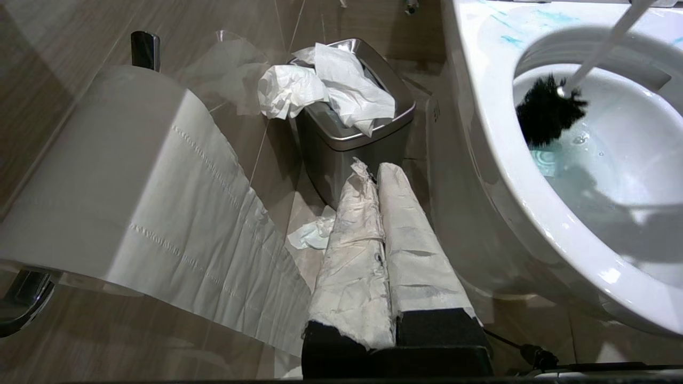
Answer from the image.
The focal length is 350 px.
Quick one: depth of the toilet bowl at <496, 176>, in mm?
393
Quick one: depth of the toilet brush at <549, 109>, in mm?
570
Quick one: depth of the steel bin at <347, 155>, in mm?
591
